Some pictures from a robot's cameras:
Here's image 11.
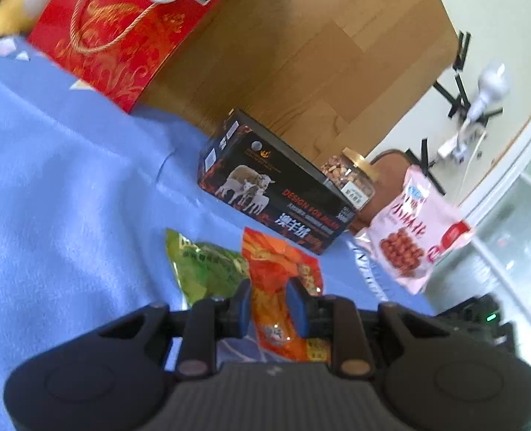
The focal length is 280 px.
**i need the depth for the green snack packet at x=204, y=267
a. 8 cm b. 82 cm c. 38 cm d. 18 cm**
d. 18 cm

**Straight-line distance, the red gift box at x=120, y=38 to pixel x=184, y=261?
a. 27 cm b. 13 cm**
a. 27 cm

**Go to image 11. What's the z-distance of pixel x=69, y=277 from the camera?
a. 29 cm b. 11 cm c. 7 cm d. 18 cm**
b. 11 cm

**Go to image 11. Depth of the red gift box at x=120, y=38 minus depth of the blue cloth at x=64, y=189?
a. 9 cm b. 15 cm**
a. 9 cm

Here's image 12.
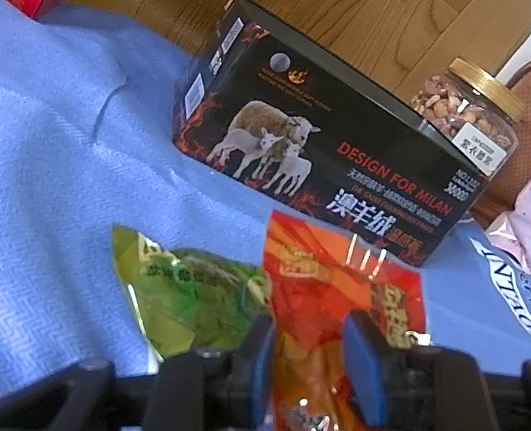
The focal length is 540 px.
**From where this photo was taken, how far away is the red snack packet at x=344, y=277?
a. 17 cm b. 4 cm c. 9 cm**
a. 17 cm

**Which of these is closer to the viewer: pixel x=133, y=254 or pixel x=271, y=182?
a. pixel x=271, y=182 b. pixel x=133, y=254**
b. pixel x=133, y=254

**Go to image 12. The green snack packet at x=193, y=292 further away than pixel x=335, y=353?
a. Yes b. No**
a. Yes

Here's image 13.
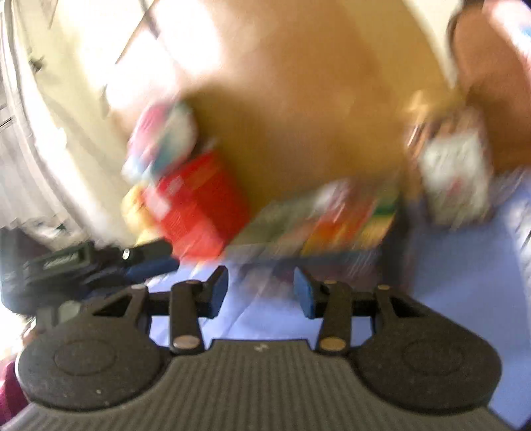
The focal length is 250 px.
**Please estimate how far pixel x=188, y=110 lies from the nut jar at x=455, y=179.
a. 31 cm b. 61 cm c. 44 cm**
c. 44 cm

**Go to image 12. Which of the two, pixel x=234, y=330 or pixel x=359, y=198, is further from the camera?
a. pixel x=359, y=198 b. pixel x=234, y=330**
a. pixel x=359, y=198

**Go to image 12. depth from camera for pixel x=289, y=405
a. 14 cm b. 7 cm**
a. 14 cm

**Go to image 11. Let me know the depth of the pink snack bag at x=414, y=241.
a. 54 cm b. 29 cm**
a. 54 cm

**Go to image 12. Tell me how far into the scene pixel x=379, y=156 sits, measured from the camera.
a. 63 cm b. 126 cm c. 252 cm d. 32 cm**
d. 32 cm

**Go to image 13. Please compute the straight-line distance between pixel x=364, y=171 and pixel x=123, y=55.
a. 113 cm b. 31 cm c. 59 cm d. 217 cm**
c. 59 cm

